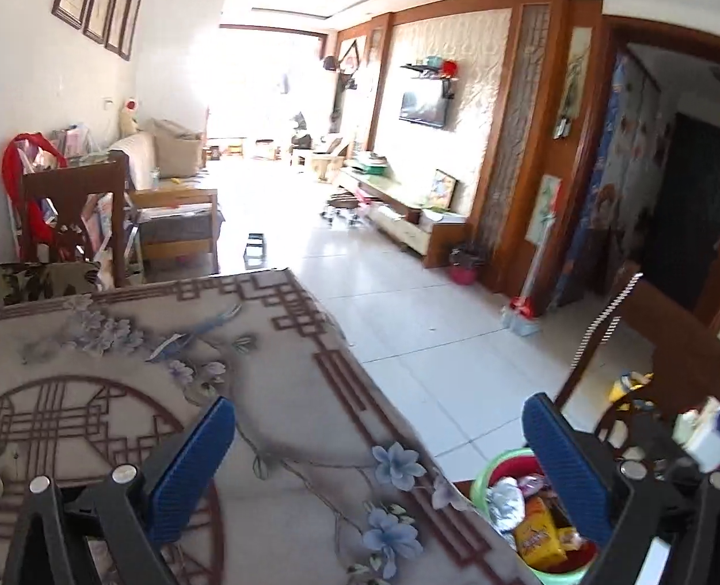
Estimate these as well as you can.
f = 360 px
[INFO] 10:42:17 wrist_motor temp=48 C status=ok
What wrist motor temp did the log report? The log reported a wrist motor temperature of 48 C.
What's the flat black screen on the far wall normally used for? Watching TV or video
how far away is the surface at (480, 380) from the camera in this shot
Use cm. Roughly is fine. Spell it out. One hundred sixty-six centimetres
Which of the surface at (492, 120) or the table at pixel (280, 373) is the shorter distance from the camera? The table at pixel (280, 373)
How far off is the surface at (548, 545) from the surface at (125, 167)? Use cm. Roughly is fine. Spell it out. One hundred twenty-two centimetres
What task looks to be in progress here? Unclear; the gripper is empty over a table
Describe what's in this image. A gripper's two blue-padded fingers are over a floral-patterned tabletop, with a bright, tiled living area behind it.
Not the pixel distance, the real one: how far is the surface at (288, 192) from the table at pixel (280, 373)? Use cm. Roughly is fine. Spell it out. Four hundred one centimetres
